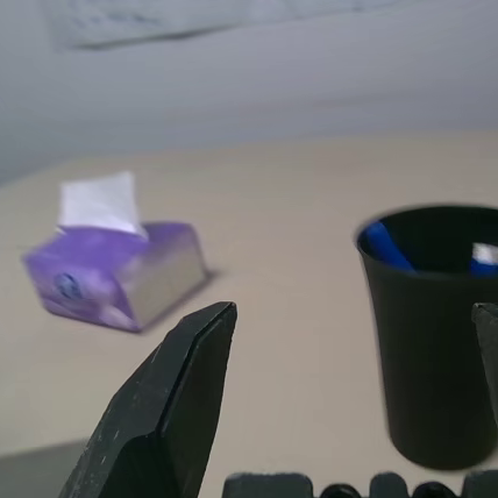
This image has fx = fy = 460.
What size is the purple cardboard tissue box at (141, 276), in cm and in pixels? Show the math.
True span ≈ 14.8 cm
Edges: (34, 283), (206, 273)
Apparent span = √((206 - 34)² + (283 - 273)²) = 172 px
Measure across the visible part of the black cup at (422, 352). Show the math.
True span ≈ 12.8 cm
Edges: (396, 447), (463, 206)
Apparent span = √((463 - 396)² + (447 - 206)²) = 250 px
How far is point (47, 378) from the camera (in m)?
0.328
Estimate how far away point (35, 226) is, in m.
0.675
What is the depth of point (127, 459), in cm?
7.2
